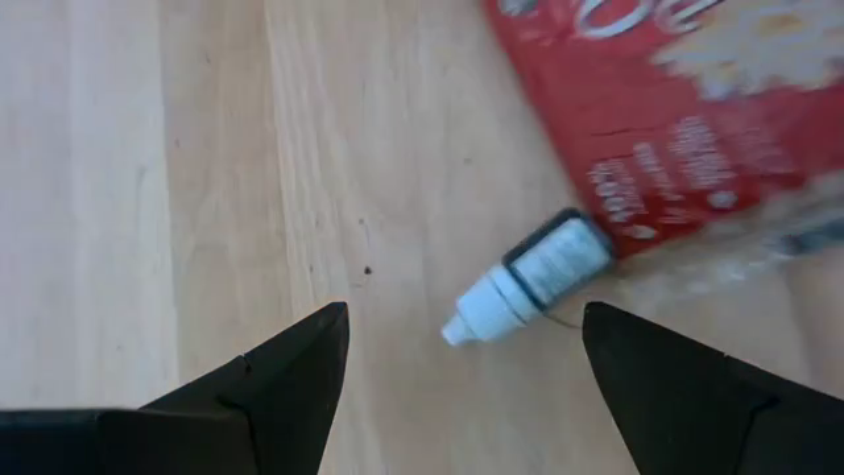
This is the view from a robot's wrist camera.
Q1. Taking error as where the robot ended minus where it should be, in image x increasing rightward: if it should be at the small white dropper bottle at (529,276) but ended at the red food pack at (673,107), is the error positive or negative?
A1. positive

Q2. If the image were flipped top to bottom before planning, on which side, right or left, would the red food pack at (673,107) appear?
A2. right

